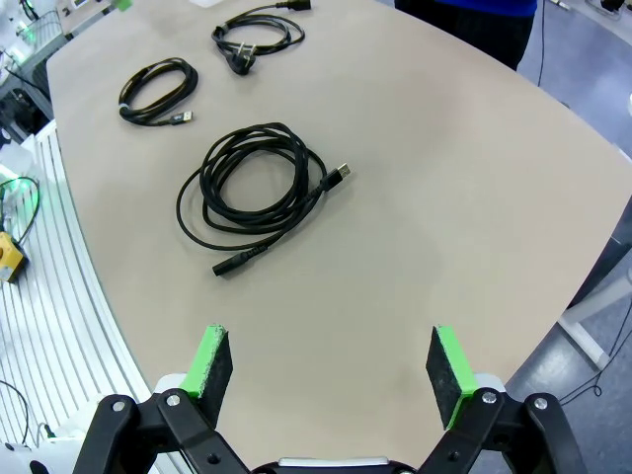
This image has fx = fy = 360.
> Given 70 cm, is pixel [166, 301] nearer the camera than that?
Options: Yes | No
Yes
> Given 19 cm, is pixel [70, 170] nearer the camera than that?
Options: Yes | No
No
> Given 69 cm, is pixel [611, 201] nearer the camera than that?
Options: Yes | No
Yes
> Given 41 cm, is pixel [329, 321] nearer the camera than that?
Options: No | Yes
Yes
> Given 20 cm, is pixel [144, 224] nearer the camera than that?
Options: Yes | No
No
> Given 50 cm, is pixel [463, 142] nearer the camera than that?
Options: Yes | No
Yes
